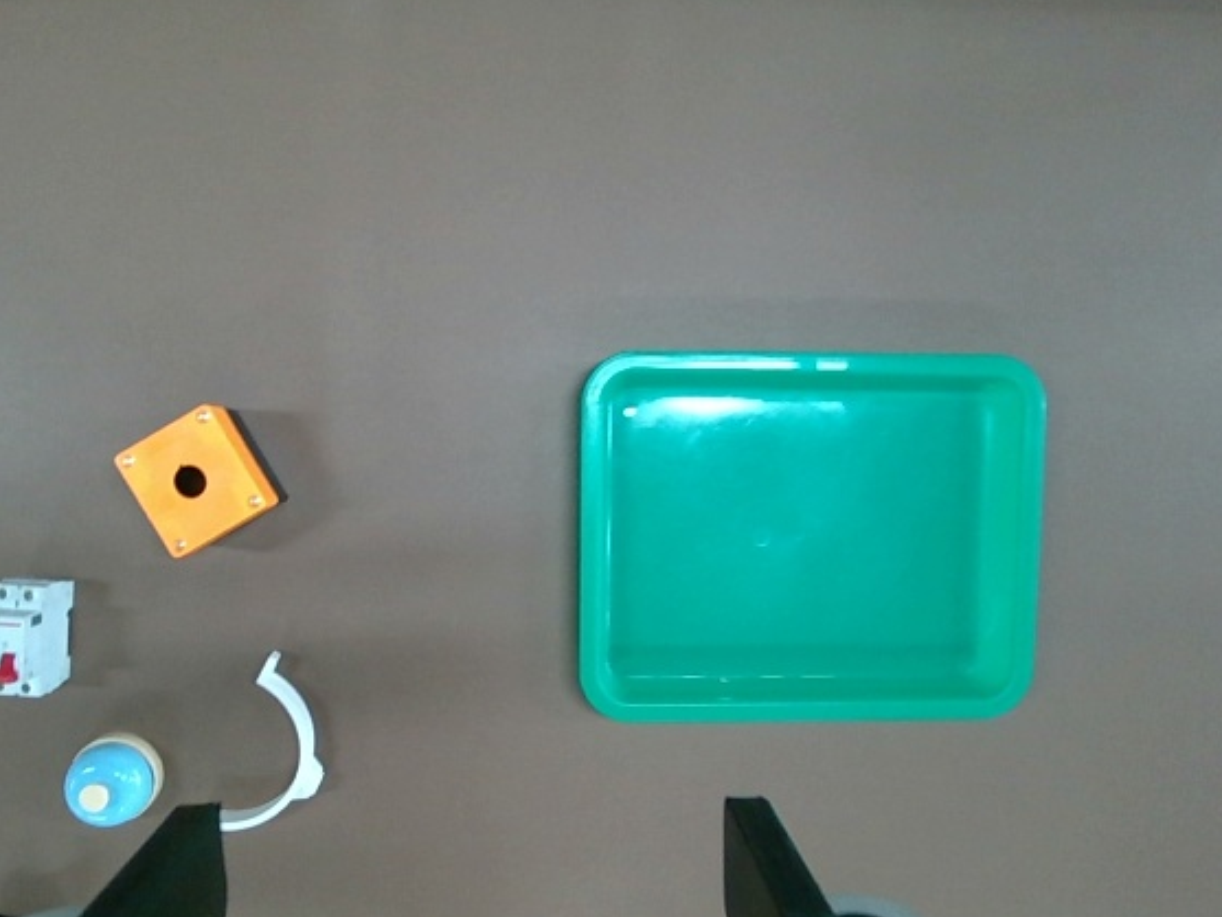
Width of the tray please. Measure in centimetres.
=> 33.0
